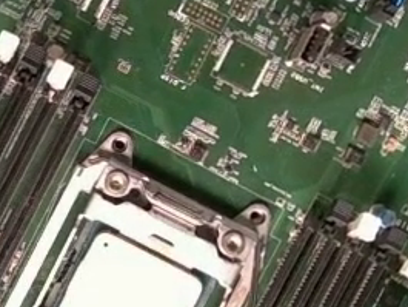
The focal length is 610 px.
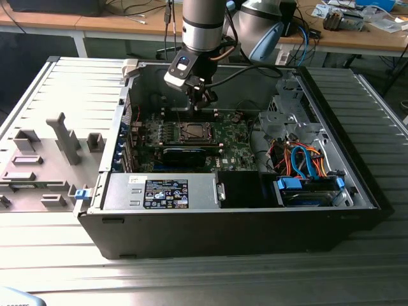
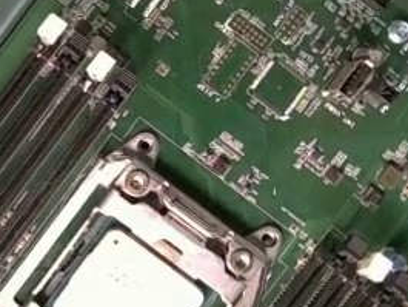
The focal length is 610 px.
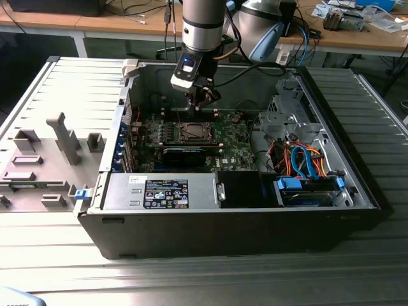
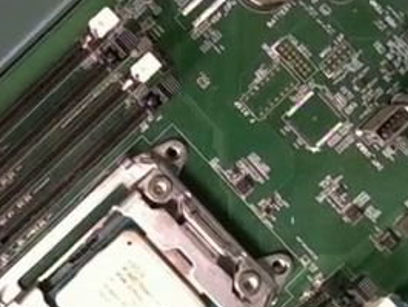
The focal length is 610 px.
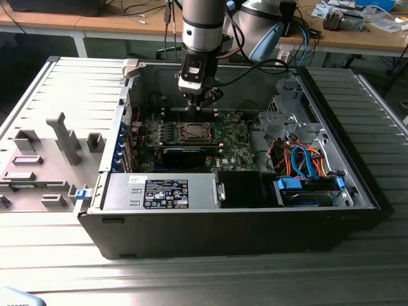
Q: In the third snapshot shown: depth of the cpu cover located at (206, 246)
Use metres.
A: 0.219 meters
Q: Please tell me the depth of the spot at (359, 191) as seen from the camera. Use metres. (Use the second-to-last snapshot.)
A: 0.233 meters
